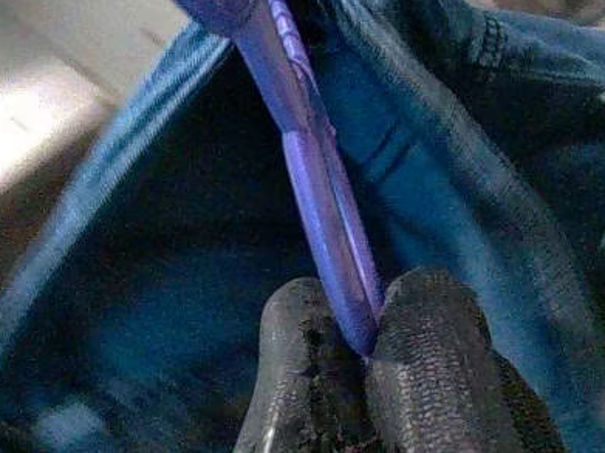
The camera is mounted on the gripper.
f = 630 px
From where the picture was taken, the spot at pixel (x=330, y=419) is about 6.4 cm away.
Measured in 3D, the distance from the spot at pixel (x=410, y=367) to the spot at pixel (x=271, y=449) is 1.7 cm.
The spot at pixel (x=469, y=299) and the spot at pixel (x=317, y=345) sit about 2.1 cm from each other.
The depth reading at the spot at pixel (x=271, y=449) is 6.2 cm.
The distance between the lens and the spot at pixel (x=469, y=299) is 7.9 cm.
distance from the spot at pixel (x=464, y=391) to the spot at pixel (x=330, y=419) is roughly 1.4 cm
